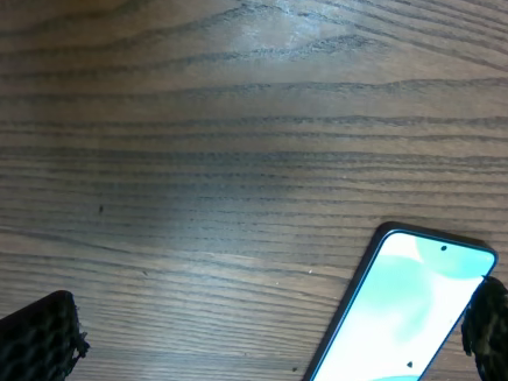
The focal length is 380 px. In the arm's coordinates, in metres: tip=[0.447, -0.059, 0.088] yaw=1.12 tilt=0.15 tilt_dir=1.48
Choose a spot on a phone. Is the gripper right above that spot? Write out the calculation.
Phone: pixel (408, 311)
Spot straight below the gripper: (232, 173)
Gap right in the image ≈ 0.101 m
Gap up in the image ≈ -0.090 m
Image right, in the arm's axes = (cos(yaw), sin(yaw)) = (cos(1.12), sin(1.12)) = (0.436, 0.900)
Image up, in the arm's axes = (-sin(yaw), cos(yaw)) = (-0.900, 0.436)
Move = gap right · image right + gap up · image up = 0.101 · (0.436, 0.900) + (-0.090) · (-0.900, 0.436) = (0.125, 0.052) m
New position = tip + move = (0.447, -0.059) + (0.125, 0.052) = (0.572, -0.007) m
Length of the move = √(0.125² + 0.052²) = 0.135 m
Lined up (within 0.02 m)? 0.135 ≥ 0.02, so no
